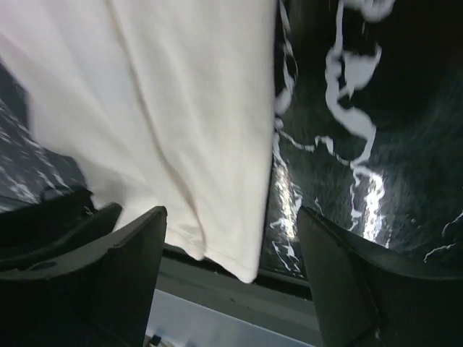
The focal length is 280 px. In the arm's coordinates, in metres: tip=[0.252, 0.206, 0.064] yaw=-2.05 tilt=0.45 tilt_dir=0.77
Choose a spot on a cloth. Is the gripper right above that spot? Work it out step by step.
Cloth: pixel (150, 90)
Spot straight below the gripper: (266, 155)
Gap right in the picture ≈ -0.083 m
Gap up in the picture ≈ 0.031 m
Picture right, in the arm's axes = (cos(yaw), sin(yaw)) = (cos(-2.05), sin(-2.05)) = (-0.461, -0.887)
Picture up, in the arm's axes = (-sin(yaw), cos(yaw)) = (0.887, -0.461)
Move = gap right × picture right + gap up × picture up = -0.083 × (-0.461, -0.887) + 0.031 × (0.887, -0.461) = (0.066, 0.059) m
Goal = tip + move = (0.252, 0.206) + (0.066, 0.059) = (0.318, 0.265) m
Distance to move = √(0.066² + 0.059²) = 0.089 m
Lined up (within 0.02 m)? 0.089 ≥ 0.02, so no
